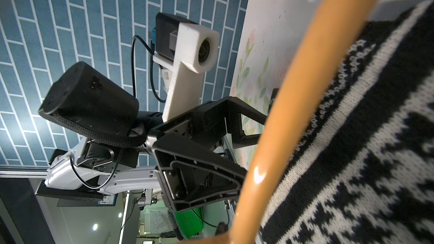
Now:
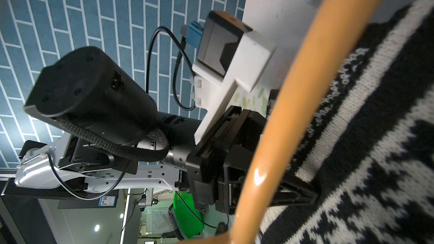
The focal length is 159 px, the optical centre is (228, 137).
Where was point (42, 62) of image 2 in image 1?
[44, 60]
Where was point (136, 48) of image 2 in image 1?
[138, 47]
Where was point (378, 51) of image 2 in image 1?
[381, 49]
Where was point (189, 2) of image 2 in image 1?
[192, 1]
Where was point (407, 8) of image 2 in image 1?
[411, 10]
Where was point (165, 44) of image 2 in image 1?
hidden
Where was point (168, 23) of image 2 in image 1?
hidden
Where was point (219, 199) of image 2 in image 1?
moved
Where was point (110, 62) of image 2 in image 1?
moved
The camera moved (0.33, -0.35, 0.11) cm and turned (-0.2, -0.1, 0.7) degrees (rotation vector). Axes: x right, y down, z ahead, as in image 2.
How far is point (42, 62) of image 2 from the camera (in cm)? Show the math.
Same point in image 1: (44, 60)
Lens distortion: small, but non-square pixels can throw off triangulation
Estimated depth: about 48.5 cm
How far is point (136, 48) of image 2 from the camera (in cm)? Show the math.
Same point in image 1: (138, 47)
Lens distortion: small, but non-square pixels can throw off triangulation
Estimated depth: about 52.2 cm
